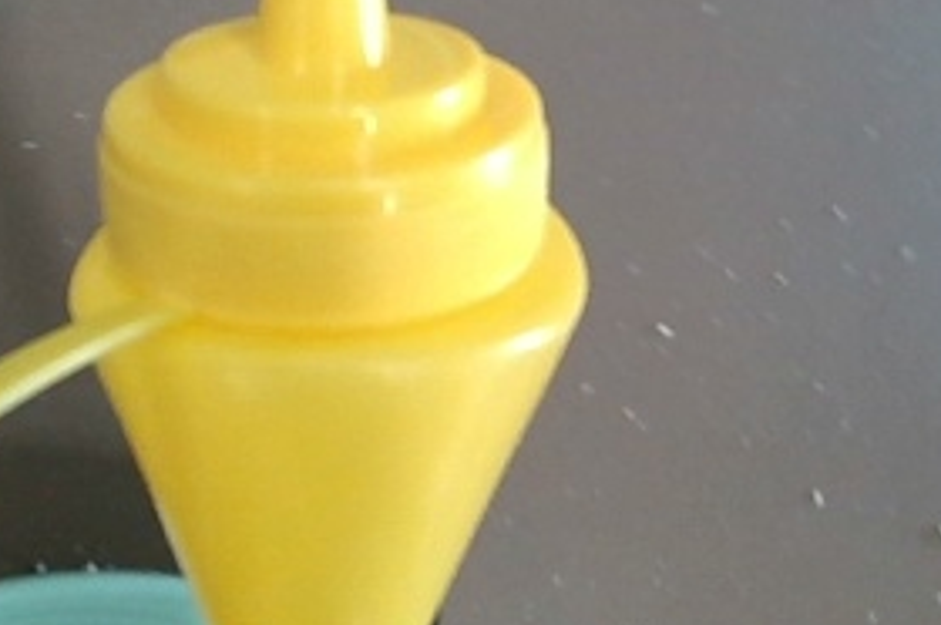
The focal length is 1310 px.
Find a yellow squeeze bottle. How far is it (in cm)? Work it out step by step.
Pixel: (324, 162)
Opposite edges: (120, 412), (583, 269)
Span in pixels = √((583 − 120)² + (412 − 269)²) = 485 px
Real span ≈ 4.0 cm
Depth = focal length × real span / span in pixels = 1310 × 4.0 / 485 = 10.8 cm
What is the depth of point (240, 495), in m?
0.104
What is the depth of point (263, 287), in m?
0.100
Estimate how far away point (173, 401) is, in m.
0.102
